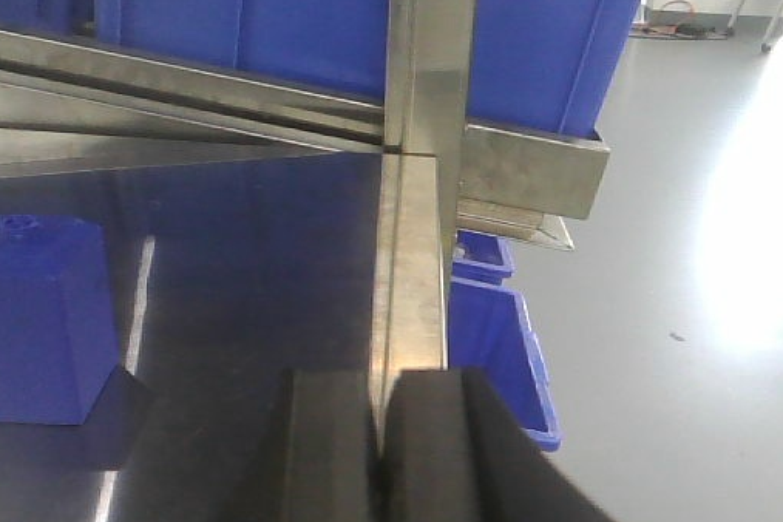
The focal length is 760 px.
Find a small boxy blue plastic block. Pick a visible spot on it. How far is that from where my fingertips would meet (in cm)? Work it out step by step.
Where the fingertips would meet: pixel (381, 404), depth: about 12.0 cm
Small boxy blue plastic block: pixel (27, 289), depth: about 28.9 cm
Forward = object depth - fingertip depth = 28.9 - 12.0 = 16.9 cm
Right of the fingertips: about -13.3 cm
Down from the fingertips: about -0.2 cm
Total distance = sqrt(forward^2 + right^2 + down^2) = sqrt(16.9^2 + (-13.3)^2 + (-0.2)^2) = 21.5 cm
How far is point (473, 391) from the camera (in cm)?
10.8
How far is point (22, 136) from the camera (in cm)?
64.4
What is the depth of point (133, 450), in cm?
30.8
